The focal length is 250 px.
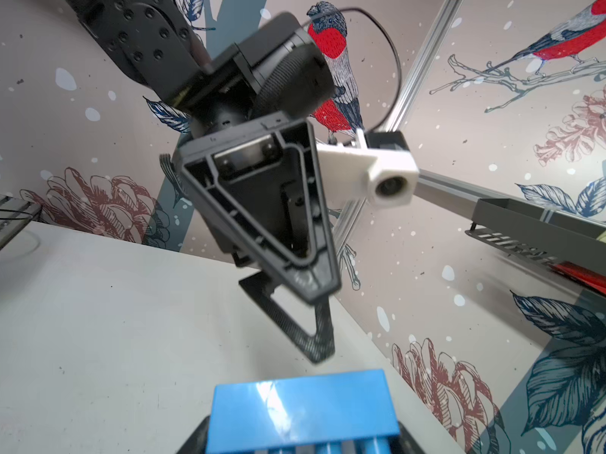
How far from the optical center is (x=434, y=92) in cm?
71.6

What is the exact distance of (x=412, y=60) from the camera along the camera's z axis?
29.06 inches

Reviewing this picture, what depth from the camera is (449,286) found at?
595mm

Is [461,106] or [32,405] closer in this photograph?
[32,405]

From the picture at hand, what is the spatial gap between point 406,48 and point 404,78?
7.1 centimetres

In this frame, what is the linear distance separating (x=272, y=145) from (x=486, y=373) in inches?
24.27

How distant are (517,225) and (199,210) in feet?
1.489

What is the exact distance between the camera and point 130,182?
56.2cm

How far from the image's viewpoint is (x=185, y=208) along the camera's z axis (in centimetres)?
63.1

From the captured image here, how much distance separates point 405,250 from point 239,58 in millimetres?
635

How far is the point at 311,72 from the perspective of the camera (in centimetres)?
19.3

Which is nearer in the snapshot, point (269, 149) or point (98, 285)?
point (269, 149)

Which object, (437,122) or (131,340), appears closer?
(131,340)

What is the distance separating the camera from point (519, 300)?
0.493 m

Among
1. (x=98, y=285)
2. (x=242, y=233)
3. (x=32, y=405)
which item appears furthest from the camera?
(x=98, y=285)

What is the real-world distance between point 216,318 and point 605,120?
775 millimetres

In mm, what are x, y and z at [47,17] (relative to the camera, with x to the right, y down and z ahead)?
(-421, -323, 419)

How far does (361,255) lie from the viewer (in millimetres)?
811

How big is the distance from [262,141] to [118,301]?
408mm

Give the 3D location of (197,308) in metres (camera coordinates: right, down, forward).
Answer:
(-0.191, 0.137, 0.462)

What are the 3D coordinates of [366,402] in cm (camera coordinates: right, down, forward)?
(2.3, 5.9, 9.2)

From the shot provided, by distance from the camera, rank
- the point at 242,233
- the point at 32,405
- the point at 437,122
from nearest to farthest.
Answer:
the point at 242,233 → the point at 32,405 → the point at 437,122

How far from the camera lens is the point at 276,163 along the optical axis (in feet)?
0.399
